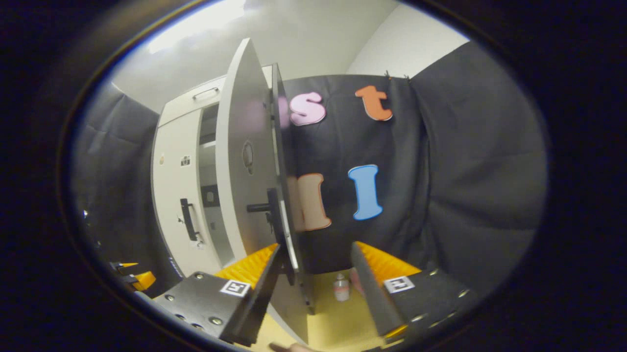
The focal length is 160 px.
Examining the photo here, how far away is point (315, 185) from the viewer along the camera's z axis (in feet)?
2.17

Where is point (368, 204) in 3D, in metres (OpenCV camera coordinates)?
(0.223, 0.117, 0.620)

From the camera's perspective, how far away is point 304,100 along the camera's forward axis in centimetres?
69.0

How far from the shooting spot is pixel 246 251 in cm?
11.8

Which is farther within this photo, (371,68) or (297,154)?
(371,68)

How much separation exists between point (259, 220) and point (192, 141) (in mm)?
367

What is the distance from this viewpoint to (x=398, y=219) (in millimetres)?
590

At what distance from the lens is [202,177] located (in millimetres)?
364

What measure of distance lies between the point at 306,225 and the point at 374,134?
21.16 inches

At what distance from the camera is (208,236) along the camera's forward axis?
335 millimetres

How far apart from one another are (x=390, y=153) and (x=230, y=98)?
0.63 m

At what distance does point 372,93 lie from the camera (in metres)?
0.62

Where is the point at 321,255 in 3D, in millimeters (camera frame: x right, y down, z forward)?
(31, 398, 652)

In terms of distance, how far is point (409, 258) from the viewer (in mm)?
604

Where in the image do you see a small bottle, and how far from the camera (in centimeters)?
(341, 287), 41.7 centimeters

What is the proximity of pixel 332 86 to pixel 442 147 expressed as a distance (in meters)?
0.63

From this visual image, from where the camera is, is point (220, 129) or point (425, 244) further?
point (425, 244)

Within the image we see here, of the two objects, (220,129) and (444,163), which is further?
(444,163)
